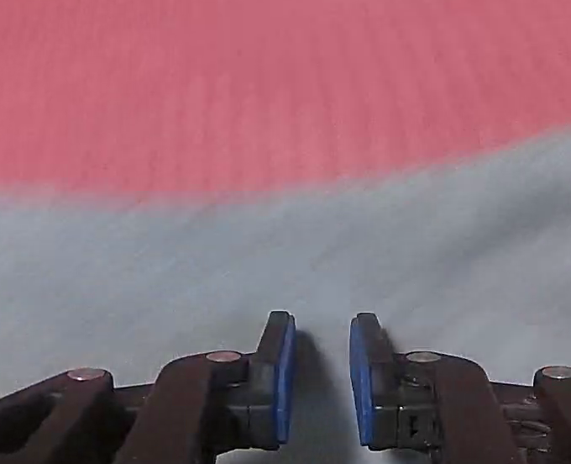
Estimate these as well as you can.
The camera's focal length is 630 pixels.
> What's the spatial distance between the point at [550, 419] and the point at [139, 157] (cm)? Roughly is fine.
21 cm
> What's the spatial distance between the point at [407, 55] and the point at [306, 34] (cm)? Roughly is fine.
5 cm
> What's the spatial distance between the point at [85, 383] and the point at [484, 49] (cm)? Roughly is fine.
21 cm
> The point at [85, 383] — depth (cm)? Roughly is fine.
The depth is 9 cm.
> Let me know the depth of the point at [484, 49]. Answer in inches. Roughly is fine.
I'd say 9 in.
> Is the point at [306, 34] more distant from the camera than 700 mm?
Nope.
